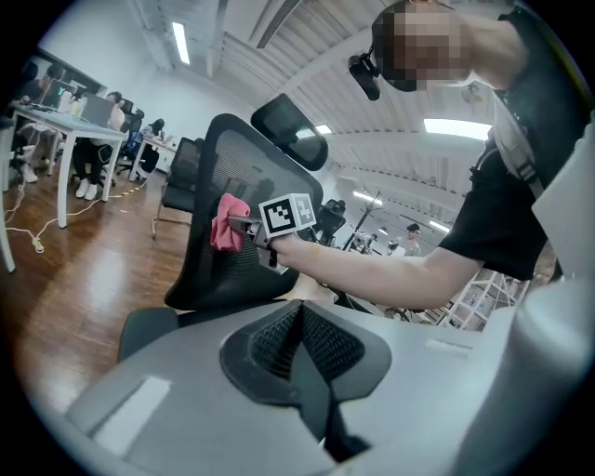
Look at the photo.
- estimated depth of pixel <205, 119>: 2.37 metres
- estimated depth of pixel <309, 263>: 0.25 metres
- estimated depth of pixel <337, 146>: 3.15 metres
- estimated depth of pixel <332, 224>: 2.14 metres
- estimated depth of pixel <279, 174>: 0.44 metres
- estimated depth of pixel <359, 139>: 2.51 metres
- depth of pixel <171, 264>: 0.88 metres
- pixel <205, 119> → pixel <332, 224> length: 3.73 metres
